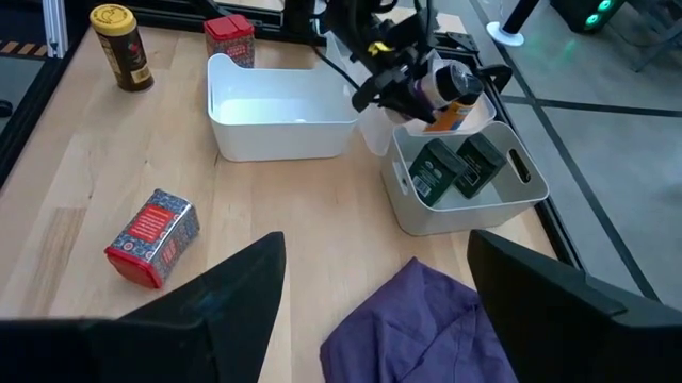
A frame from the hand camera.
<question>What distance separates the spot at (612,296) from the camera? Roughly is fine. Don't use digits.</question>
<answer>six centimetres</answer>
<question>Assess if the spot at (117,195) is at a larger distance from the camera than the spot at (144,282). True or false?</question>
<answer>true</answer>
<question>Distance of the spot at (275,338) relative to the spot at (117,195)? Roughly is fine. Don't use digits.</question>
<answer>twenty-six centimetres</answer>
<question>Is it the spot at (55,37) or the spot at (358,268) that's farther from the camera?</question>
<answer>the spot at (55,37)</answer>
